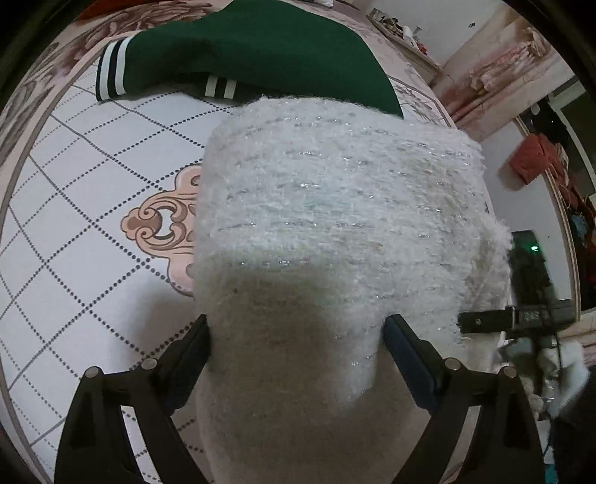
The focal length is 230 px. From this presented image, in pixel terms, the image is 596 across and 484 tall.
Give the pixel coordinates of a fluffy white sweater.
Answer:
[335, 223]

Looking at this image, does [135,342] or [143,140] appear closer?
[135,342]

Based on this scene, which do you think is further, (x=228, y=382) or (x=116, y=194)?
(x=116, y=194)

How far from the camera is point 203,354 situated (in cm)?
8.7

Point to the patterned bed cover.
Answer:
[75, 231]

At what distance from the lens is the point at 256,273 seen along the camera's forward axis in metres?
0.097

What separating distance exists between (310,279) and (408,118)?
395 mm

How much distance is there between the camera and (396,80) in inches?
15.45

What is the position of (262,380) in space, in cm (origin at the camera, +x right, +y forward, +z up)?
(-1.6, 9.1, -5.8)

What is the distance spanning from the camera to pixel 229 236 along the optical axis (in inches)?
3.95

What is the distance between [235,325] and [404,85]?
601mm

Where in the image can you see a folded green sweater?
(253, 52)

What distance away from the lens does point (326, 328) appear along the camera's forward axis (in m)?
0.099

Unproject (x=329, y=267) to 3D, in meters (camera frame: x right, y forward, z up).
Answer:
(0.014, 0.103, -0.007)

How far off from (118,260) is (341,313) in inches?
5.74

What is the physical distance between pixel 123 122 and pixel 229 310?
22.7cm

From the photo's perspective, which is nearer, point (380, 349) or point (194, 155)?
point (380, 349)

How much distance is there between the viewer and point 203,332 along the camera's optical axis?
0.090 meters

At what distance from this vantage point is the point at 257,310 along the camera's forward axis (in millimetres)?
96

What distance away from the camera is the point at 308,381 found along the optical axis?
0.095m
